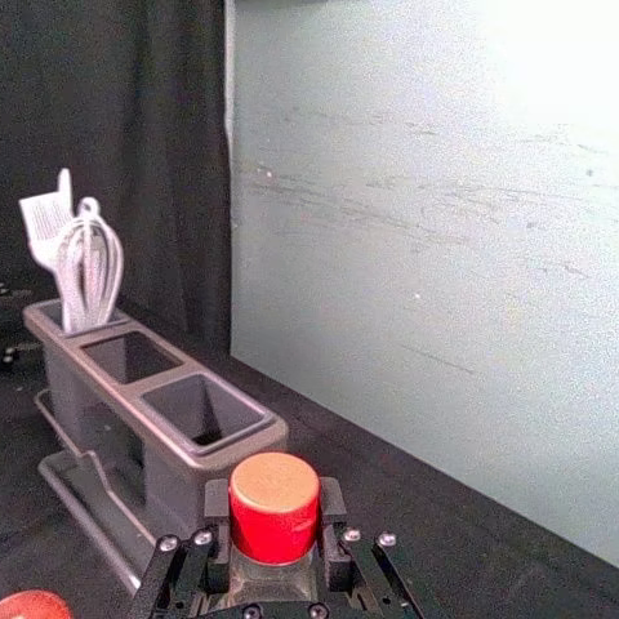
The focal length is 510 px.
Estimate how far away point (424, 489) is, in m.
0.46
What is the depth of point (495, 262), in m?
0.68
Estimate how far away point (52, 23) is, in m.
0.78
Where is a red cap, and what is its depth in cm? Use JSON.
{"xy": [276, 506], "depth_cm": 12.9}
